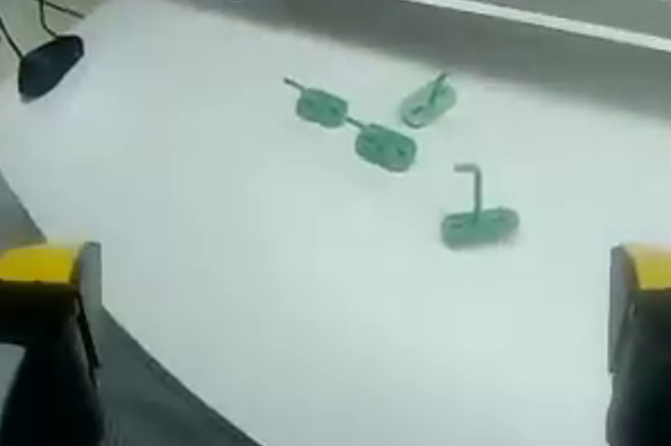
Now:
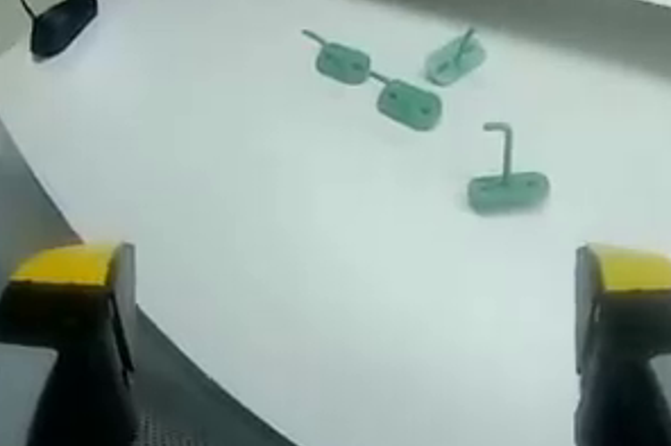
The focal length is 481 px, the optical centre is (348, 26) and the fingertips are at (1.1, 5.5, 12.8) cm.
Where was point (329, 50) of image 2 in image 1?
[308, 96]
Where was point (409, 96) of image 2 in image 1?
[385, 139]
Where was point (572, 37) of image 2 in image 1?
[541, 78]
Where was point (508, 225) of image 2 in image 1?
[480, 258]
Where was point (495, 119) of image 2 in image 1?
[465, 160]
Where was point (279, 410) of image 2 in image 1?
[262, 426]
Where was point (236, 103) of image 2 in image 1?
[220, 146]
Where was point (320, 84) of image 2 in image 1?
[299, 128]
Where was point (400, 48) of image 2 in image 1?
[375, 93]
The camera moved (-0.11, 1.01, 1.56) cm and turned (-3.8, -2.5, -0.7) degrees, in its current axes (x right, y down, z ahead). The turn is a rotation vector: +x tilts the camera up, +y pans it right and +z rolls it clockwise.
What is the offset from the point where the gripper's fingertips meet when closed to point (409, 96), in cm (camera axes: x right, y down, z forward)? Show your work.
Same point in image 1: (385, 139)
Lens distortion: too large to triangulate
Depth by eye ≈ 30.1 cm
Right of the camera = (x - centre x) × depth / focal length = (409 - 348) × 30.1 / 481 = 3.8 cm
Down from the camera = (y - centre y) × depth / focal length = (96 - 26) × 30.1 / 481 = 4.4 cm
Offset = (right, down, depth) - fingertips = (3.8, 4.4, 30.1) - (1.1, 5.5, 12.8) = (2.7, -1.1, 17.3) cm
Between the fingers? no
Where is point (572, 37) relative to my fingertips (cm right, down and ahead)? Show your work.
Same point in image 1: (541, 78)
Lens distortion: too large to triangulate
Depth by eye ≈ 32.6 cm
Right of the camera ≈ 16.5 cm
Down from the camera ≈ 0.8 cm
Offset = (right, down, depth) - fingertips = (16.5, 0.8, 32.6) - (1.1, 5.5, 12.8) = (15.4, -4.7, 19.8) cm
Between the fingers? no
